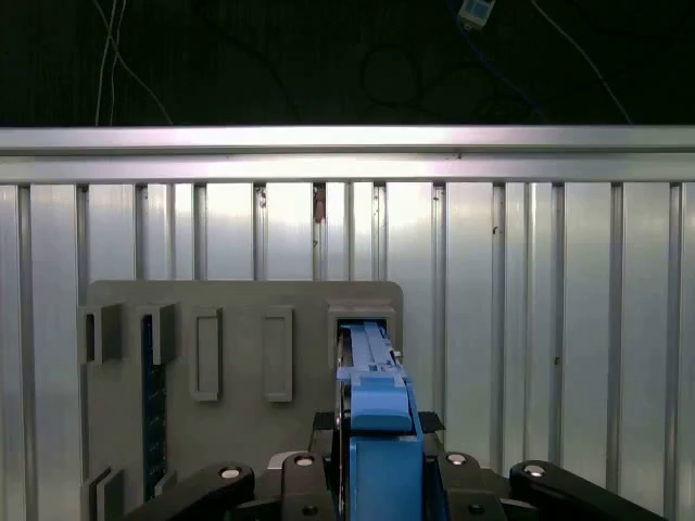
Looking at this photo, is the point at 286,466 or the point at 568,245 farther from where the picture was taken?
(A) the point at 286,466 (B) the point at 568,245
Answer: (B)
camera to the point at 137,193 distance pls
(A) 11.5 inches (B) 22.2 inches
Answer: (A)
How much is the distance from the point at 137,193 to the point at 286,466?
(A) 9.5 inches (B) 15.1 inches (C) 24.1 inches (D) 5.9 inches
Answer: (A)
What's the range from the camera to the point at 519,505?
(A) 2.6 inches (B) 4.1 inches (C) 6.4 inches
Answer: (B)
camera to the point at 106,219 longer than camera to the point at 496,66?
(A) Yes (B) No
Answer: (B)
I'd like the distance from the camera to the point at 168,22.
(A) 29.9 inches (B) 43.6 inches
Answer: (B)
